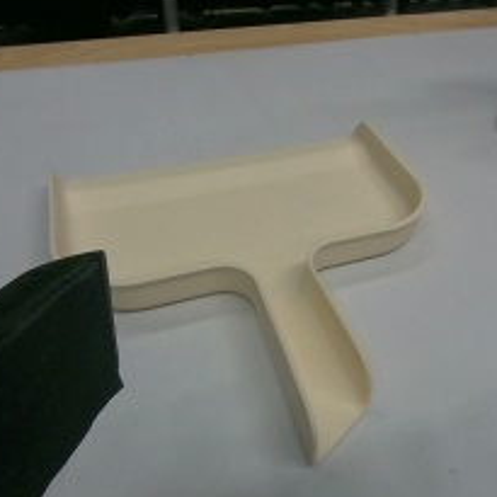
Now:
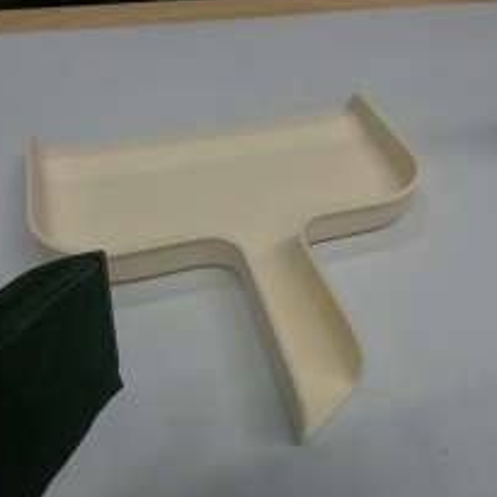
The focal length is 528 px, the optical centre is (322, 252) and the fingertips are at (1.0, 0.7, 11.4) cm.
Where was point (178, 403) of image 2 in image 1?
[193, 426]
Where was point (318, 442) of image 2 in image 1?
[330, 463]
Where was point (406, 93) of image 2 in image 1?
[410, 119]
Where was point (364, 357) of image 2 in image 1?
[373, 380]
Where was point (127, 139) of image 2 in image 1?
[143, 170]
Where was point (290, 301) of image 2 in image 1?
[300, 326]
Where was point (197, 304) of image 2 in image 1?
[211, 329]
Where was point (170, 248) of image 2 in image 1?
[186, 276]
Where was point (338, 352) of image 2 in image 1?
[347, 375]
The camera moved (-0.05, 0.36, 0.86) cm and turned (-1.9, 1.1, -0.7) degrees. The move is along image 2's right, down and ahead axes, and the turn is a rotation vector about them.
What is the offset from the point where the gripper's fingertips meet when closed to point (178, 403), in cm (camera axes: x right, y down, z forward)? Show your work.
Match in image 1: (193, 426)
Lens distortion: small
Without the rotation = (193, 426) rotated by (1.9, -1.1, 0.7) degrees = (182, 406)
Disparity in x = 182 - 178 = 4 px, too small to triangulate
Depth by eye ≈ 17.8 cm
Right of the camera = (x - centre x) · depth / focal length = (178 - 322) · 17.8 / 528 = -4.9 cm
Down from the camera = (y - centre y) · depth / focal length = (403 - 252) · 17.8 / 528 = 5.1 cm
Offset = (right, down, depth) - fingertips = (-4.9, 5.1, 17.8) - (1.0, 0.7, 11.4) = (-5.9, 4.4, 6.4) cm
If I closed now, would that point be between the fingertips? no
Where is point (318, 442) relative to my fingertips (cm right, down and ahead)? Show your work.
Match in image 1: (330, 463)
Lens distortion: small
Without the rotation = (330, 463) rotated by (1.9, -1.1, 0.7) degrees = (317, 443)
Disparity in x = 317 - 318 = -1 px, too small to triangulate
Depth by eye ≈ 17.2 cm
Right of the camera = (x - centre x) · depth / focal length = (318 - 322) · 17.2 / 528 = -0.1 cm
Down from the camera = (y - centre y) · depth / focal length = (442 - 252) · 17.2 / 528 = 6.2 cm
Offset = (right, down, depth) - fingertips = (-0.1, 6.2, 17.2) - (1.0, 0.7, 11.4) = (-1.1, 5.5, 5.8) cm
If I closed now, would that point be between the fingertips? no
